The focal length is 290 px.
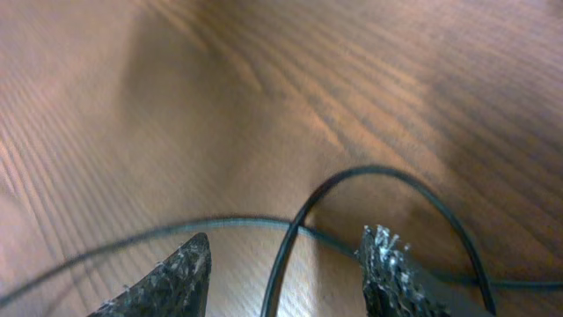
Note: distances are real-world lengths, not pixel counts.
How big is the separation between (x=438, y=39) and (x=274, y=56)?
115 mm

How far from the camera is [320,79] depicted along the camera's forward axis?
201mm

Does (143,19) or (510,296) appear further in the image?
(143,19)

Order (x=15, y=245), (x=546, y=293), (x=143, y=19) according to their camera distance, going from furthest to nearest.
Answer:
(x=143, y=19) → (x=15, y=245) → (x=546, y=293)

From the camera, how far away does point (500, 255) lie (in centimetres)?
14.4

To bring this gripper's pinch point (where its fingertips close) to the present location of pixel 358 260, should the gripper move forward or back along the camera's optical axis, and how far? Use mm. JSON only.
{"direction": "forward", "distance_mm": 61}

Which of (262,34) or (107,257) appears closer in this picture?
(107,257)

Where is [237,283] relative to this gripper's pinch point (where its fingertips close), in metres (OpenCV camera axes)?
(-0.024, 0.038, 0.069)

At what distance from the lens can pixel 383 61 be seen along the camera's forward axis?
0.644 feet

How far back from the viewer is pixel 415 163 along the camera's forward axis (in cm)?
16.8

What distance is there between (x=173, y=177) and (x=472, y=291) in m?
0.186

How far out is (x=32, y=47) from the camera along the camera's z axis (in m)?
0.275

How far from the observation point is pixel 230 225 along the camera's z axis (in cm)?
17.6

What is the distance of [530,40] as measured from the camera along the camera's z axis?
181 mm

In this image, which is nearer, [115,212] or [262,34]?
[115,212]

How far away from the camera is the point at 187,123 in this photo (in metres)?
0.209

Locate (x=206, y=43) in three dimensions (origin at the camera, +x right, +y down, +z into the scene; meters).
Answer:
(-0.060, -0.093, 0.233)

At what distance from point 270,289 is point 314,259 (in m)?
0.030

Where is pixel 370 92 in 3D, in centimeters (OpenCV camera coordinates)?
(6.1, -4.3, 19.0)

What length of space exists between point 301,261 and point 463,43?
0.581 feet

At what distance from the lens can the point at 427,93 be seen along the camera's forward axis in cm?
18.2

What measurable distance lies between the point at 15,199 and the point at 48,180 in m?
0.029

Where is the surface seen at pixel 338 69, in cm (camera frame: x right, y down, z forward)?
(4.2, -6.2, 20.1)

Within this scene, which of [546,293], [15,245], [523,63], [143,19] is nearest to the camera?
[546,293]

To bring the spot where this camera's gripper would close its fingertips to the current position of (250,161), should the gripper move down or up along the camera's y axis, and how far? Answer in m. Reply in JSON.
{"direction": "up", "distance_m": 0.032}

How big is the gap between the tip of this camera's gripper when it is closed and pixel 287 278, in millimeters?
73

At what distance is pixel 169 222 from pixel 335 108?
0.434ft
